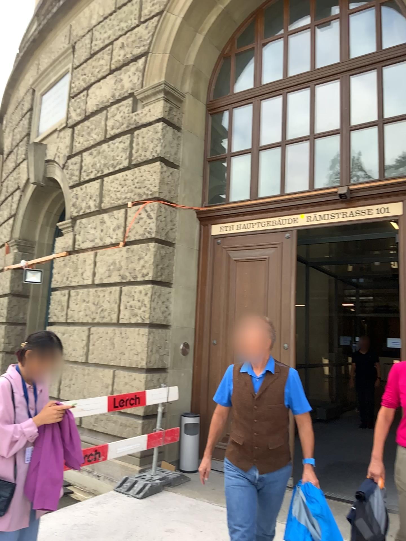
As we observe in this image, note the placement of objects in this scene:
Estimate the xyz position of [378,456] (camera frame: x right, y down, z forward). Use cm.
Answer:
(107, 115, 276)

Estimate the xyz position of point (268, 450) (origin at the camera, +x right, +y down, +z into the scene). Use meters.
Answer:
(0.38, 1.06, 2.64)

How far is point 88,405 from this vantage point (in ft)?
13.3

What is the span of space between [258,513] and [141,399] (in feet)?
7.00

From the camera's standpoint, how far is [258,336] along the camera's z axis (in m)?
2.69

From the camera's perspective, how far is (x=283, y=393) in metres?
2.68

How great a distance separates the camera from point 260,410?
8.66 ft

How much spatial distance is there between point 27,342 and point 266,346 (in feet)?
4.43

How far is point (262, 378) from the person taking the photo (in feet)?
8.82

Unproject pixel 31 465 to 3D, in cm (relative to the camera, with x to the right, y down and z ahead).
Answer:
(-83, 95, 218)

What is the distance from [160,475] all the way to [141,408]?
89cm

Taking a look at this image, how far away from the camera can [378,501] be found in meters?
2.69

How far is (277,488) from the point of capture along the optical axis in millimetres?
2678

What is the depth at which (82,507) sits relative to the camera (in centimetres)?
406

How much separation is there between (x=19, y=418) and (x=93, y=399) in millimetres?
1992

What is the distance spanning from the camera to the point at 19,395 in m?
2.26
